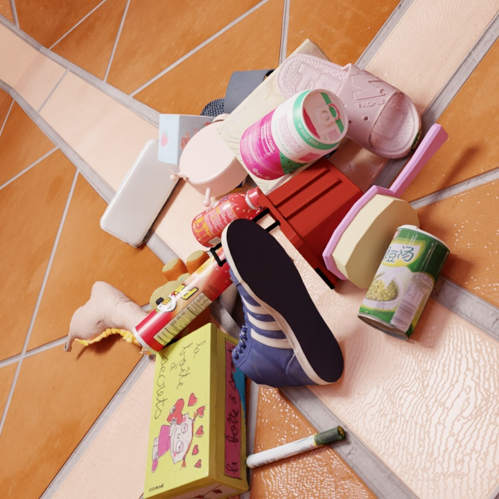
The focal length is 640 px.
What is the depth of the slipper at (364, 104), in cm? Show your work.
Edges: (286, 58), (415, 140)
Real size parallel to the image plane ≈ 21.7 cm
Apparent size = √((415 − 286)² + (140 − 58)²) = 153 px
Distance from the camera = focal length × real size ÷ apparent size = 640 × 21.7 ÷ 153 = 90.8 cm
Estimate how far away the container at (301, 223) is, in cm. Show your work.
Edges: (250, 212), (337, 286)
Real size parallel to the image plane ≈ 15.5 cm
Apparent size = √((337 − 250)² + (286 − 212)²) = 114 px
Distance from the camera = focal length × real size ÷ apparent size = 640 × 15.5 ÷ 114 = 87.0 cm
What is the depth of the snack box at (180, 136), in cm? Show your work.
Edges: (159, 117), (214, 117)
Real size parallel to the image plane ≈ 10.5 cm
Apparent size = 214 − 159 = 55 px
Distance from the camera = focal length × real size ÷ apparent size = 640 × 10.5 ÷ 55 = 122.2 cm
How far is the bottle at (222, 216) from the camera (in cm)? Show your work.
Edges: (195, 238), (262, 192)
Real size parallel to the image plane ≈ 13.5 cm
Apparent size = √((262 − 195)² + (238 − 192)²) = 81 px
Distance from the camera = focal length × real size ÷ apparent size = 640 × 13.5 ÷ 81 = 106.7 cm
